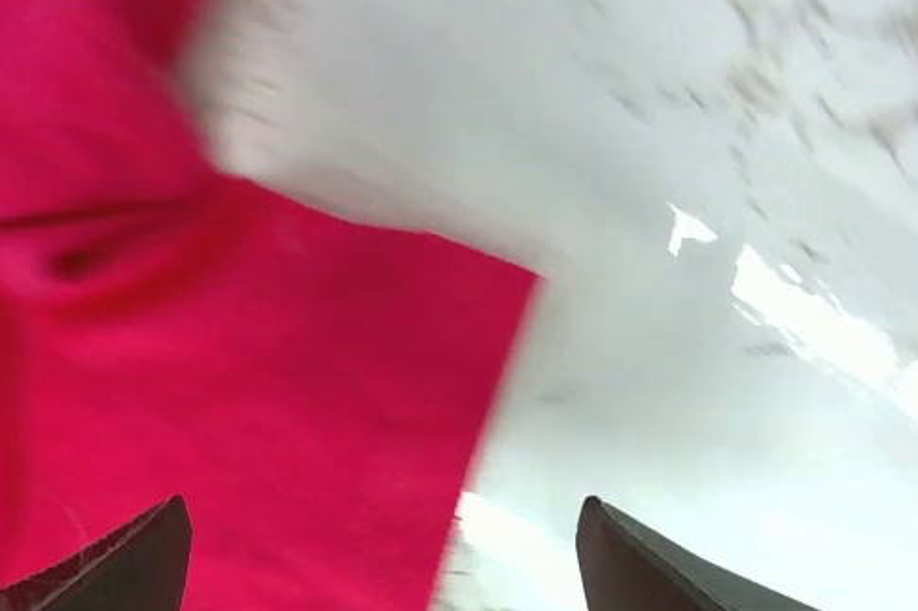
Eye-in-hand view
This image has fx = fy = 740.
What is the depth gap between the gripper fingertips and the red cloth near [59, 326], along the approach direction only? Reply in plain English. For the fingertips to be even with the red cloth, the arm must advance 67 mm.
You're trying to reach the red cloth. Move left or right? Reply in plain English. Relative to the end effector, the red cloth falls on the left.
